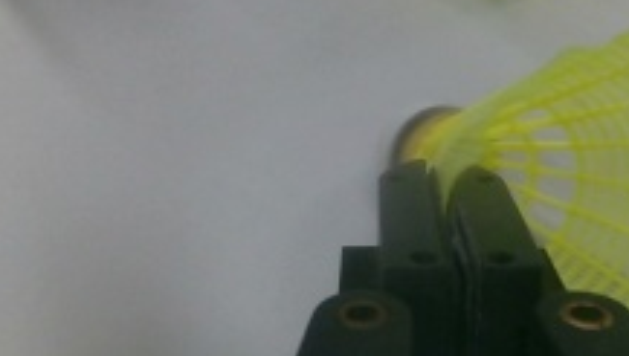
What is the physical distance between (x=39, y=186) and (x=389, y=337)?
165mm

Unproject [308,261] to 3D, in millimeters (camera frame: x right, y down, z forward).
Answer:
(-1, 21, 161)

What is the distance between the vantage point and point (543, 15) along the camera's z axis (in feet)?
0.62

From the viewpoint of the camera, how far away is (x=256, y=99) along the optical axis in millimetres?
199

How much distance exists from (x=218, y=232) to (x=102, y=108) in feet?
0.23

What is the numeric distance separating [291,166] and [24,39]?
13.4cm

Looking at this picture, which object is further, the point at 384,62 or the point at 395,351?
the point at 384,62

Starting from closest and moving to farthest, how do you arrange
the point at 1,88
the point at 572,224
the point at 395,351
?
the point at 395,351, the point at 572,224, the point at 1,88

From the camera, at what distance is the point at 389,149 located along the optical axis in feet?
0.57

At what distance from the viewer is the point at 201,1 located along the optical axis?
0.23 metres

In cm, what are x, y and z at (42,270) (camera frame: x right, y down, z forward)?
(-7.6, 2.6, 18.5)

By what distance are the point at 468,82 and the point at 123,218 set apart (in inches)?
4.20

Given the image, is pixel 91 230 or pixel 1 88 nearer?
pixel 91 230

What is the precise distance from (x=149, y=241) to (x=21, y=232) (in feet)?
0.14

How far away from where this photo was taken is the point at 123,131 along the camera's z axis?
8.15 inches

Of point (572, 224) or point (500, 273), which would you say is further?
point (572, 224)

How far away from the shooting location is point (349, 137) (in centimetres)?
18.0

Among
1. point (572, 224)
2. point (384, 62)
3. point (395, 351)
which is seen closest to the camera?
point (395, 351)

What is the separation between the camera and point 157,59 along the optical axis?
8.77 inches

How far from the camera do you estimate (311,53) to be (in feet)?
0.67

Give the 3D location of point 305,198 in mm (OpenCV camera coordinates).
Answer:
(-2, 6, 173)

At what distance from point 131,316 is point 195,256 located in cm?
2.2

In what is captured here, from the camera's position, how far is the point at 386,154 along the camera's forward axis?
173 millimetres
